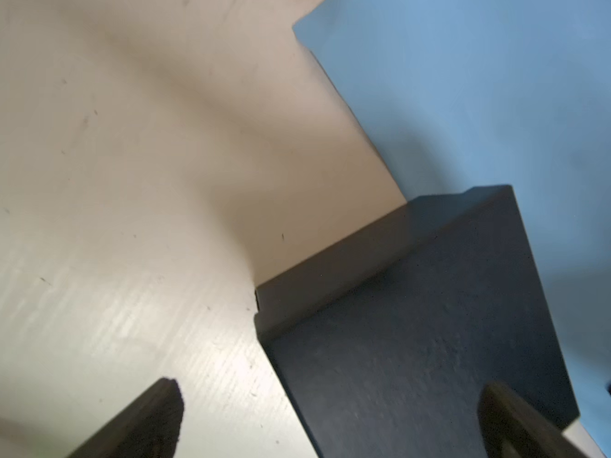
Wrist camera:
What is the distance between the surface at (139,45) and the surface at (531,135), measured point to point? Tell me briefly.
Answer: Roughly 28.1 cm.
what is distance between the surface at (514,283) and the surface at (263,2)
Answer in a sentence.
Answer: I'd say 20.8 cm.
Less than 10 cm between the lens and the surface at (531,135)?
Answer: No
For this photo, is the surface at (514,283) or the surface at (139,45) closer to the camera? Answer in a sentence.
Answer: The surface at (514,283) is closer to the camera.
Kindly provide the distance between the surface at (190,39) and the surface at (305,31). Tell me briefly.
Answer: Around 6.8 cm, point to point.
